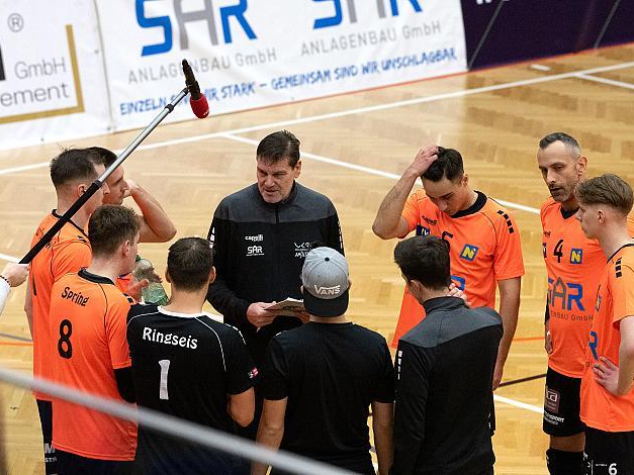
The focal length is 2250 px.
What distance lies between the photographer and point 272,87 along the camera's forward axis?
2886 centimetres

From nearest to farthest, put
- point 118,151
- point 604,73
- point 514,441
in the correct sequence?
point 514,441
point 118,151
point 604,73

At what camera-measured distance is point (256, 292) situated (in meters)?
12.0

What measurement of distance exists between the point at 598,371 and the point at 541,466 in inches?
135

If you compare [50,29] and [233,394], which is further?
[50,29]

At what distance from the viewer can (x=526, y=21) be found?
32.1 m

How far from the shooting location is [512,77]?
3131 cm

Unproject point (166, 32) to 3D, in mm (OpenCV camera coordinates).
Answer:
(-1819, -2473, 27214)

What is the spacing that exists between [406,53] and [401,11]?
701mm

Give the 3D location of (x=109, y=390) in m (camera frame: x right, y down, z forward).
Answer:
(-0.92, 0.68, 10.03)

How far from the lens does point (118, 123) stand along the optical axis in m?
27.1

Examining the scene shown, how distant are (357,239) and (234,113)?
7565 millimetres

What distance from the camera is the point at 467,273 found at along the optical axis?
1215cm

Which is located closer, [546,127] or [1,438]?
[1,438]

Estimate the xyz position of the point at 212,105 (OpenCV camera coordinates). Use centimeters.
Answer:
(-131, -166, 2834)

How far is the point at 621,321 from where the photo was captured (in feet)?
33.5

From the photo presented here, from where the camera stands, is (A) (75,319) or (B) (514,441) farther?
(B) (514,441)

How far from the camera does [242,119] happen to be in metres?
28.0

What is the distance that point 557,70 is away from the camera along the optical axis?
3179 centimetres

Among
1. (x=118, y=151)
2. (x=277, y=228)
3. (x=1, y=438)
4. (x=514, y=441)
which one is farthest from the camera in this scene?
(x=118, y=151)

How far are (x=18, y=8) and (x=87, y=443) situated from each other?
636 inches

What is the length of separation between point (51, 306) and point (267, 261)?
206cm

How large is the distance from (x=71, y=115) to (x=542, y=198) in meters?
6.45
